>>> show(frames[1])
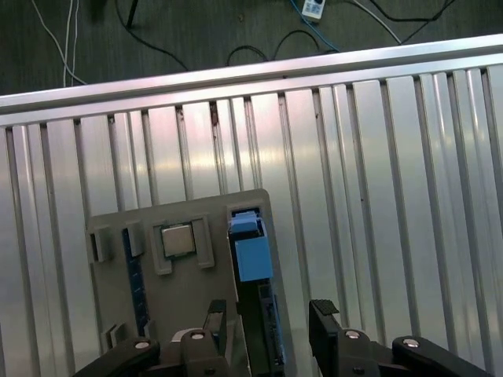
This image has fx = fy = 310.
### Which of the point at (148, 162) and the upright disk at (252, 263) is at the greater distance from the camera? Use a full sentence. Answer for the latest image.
As for the point at (148, 162) and the upright disk at (252, 263), the farther away is the point at (148, 162).

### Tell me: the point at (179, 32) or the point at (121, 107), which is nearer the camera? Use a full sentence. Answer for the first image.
Of the point at (179, 32) and the point at (121, 107), the shallower in depth is the point at (121, 107).

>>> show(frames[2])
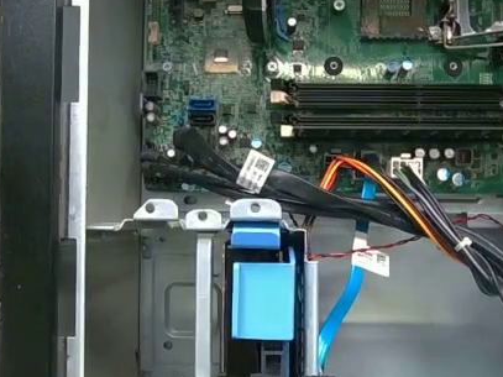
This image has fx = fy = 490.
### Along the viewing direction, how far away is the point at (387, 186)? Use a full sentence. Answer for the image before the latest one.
By my estimate, the point at (387, 186) is 359 millimetres from the camera.

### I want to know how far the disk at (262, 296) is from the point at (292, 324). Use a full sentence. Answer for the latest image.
The direct distance between the disk at (262, 296) and the point at (292, 324) works out to 14 millimetres.

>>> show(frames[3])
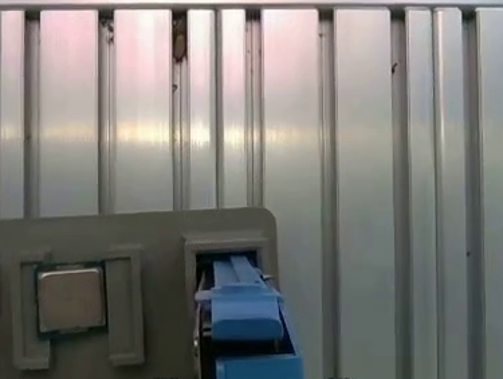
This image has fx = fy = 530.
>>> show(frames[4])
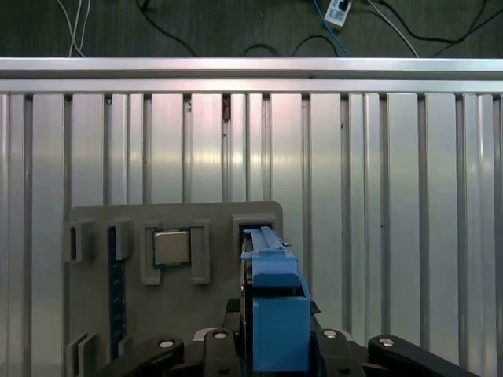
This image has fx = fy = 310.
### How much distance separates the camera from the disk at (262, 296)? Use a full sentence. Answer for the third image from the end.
The distance from the camera to the disk at (262, 296) is 165 millimetres.

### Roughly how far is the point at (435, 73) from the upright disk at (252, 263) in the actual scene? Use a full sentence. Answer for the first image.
Measured in 3D, the distance from the point at (435, 73) to the upright disk at (252, 263) is 328 millimetres.

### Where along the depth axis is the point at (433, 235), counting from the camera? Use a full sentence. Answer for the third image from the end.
The camera depth at the point at (433, 235) is 248 millimetres.

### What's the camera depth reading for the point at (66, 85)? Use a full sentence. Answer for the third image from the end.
The range from the camera to the point at (66, 85) is 160 millimetres.

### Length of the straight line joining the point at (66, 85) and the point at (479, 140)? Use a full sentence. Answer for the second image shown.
The distance from the point at (66, 85) to the point at (479, 140) is 244 millimetres.

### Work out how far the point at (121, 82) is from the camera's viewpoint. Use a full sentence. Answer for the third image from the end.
Seen from the camera, the point at (121, 82) lies at a depth of 268 millimetres.

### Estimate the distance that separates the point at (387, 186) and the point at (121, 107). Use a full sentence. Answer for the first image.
The 3D distance between the point at (387, 186) and the point at (121, 107) comes to 322 millimetres.

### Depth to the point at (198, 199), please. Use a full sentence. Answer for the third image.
From where the picture was taken, the point at (198, 199) is about 285 millimetres away.

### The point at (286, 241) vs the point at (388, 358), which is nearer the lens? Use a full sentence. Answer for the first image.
Of the point at (286, 241) and the point at (388, 358), the shallower in depth is the point at (388, 358).

